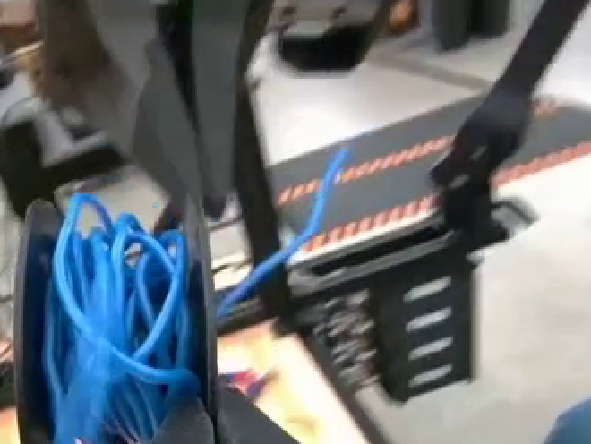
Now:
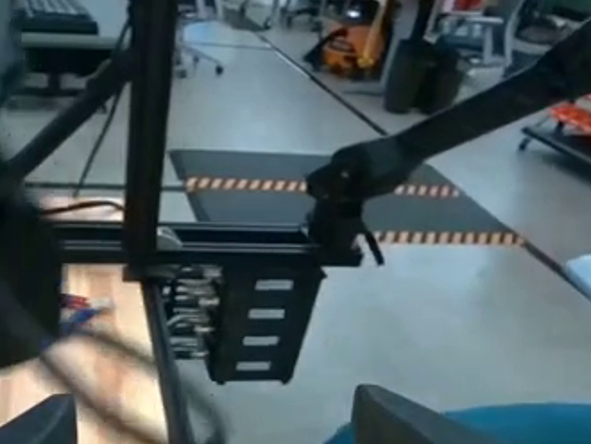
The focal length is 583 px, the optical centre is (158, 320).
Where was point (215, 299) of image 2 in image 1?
[370, 321]
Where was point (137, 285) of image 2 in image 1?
[292, 338]
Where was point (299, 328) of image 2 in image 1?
[467, 321]
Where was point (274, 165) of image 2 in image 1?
[348, 153]
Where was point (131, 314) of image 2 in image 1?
[298, 371]
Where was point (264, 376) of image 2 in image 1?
[446, 381]
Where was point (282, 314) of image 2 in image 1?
[445, 314]
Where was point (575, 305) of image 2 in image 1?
out of view
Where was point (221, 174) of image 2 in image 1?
[298, 182]
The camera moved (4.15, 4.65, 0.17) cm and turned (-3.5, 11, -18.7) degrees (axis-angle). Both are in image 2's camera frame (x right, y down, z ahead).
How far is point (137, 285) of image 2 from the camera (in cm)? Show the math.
In image 1: (292, 338)
Lens distortion: small
Without the rotation = (292, 338) rotated by (3.5, -11, 18.7) degrees = (173, 326)
Disparity in y = 326 − 285 = 41 px
Pixels from centre = 326 − 320 = 6 px
Depth = (focal length × move down − pixels from centre × move ahead) ÷ disparity = (583 × 4.65 − 6 × 0.17) ÷ 41 = (2710.95 − 1.02) ÷ 41 = 2709.93 ÷ 41 = 66.1 cm
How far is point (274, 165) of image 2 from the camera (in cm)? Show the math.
In image 1: (348, 153)
Lens distortion: small
Without the rotation = (348, 153) rotated by (3.5, -11, 18.7) degrees = (281, 174)
Disparity in y = 174 − 165 = 9 px, too small to triangulate
Depth by eye ≈ 312.8 cm
